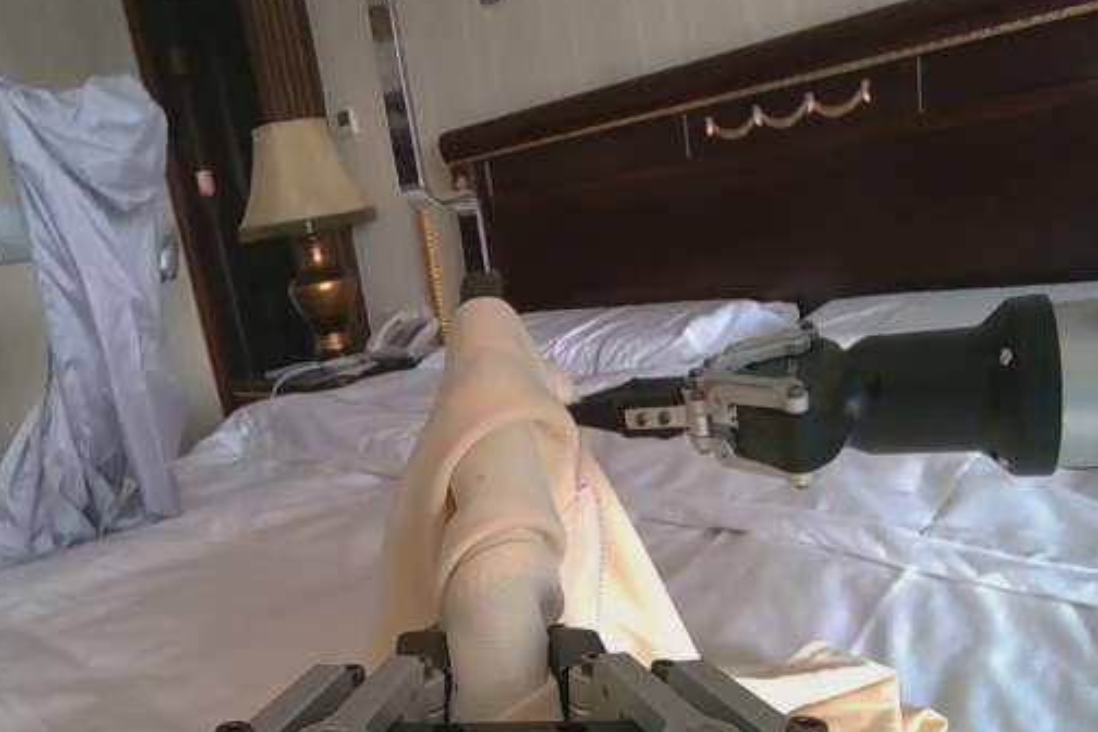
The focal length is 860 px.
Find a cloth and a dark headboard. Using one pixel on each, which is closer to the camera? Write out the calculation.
Cloth: pixel (86, 467), depth ≈ 125.1 cm
Dark headboard: pixel (918, 144), depth ≈ 160.4 cm
Depths: 125.1 < 160.4
Closer: cloth
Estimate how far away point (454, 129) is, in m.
2.460
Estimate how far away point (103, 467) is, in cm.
127.2
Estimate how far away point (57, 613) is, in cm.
100.3
